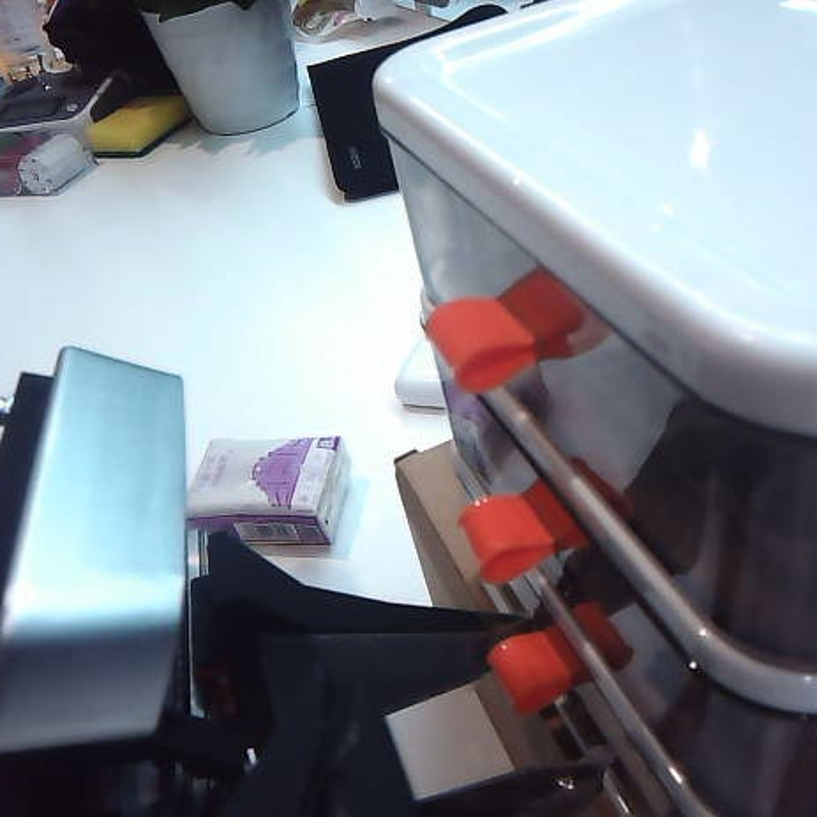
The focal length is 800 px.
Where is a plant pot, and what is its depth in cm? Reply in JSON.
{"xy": [230, 59], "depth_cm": 83.2}
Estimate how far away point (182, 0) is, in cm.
75.7
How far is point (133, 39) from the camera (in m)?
0.939
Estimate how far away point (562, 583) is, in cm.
17.3
